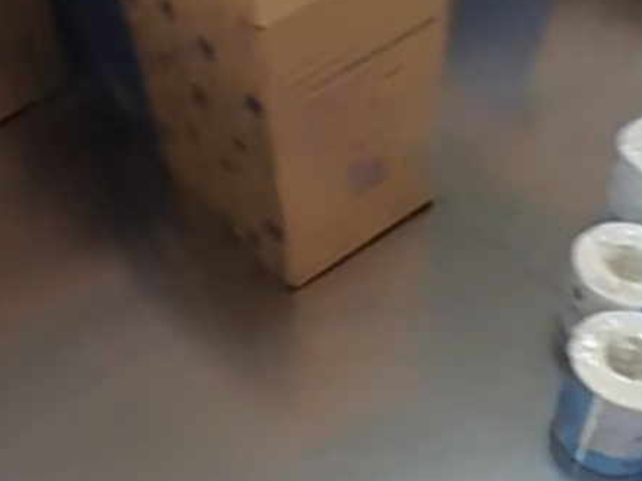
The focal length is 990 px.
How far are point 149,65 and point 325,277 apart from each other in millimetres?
271

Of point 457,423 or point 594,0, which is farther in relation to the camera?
point 594,0

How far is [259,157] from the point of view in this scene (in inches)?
35.98

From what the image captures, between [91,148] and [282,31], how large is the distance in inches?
19.44

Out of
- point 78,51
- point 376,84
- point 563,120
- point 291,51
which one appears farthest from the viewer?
point 563,120

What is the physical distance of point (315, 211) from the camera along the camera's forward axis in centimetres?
95.7

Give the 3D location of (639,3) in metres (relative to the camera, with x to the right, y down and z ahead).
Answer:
(0.439, -0.326, 1.360)

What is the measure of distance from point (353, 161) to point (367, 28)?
0.151 metres

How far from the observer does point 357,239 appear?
1013 mm

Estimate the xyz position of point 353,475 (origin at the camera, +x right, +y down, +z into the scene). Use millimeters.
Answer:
(30, 221, 921)

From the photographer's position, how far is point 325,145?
905mm

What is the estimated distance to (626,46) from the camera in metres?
1.325

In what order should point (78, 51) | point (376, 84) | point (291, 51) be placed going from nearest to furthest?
point (291, 51)
point (376, 84)
point (78, 51)

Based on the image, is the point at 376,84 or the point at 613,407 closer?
the point at 613,407

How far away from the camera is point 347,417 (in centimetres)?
95.7

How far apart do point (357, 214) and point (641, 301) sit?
0.295 meters

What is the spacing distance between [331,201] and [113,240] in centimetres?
38.4

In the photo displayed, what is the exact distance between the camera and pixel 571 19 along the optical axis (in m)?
1.397

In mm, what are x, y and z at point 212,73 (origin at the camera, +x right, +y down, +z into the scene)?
(-94, -145, 867)

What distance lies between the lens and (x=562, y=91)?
1372mm

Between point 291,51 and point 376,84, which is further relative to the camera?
point 376,84

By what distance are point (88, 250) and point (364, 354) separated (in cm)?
44.1

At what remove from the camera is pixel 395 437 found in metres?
0.935
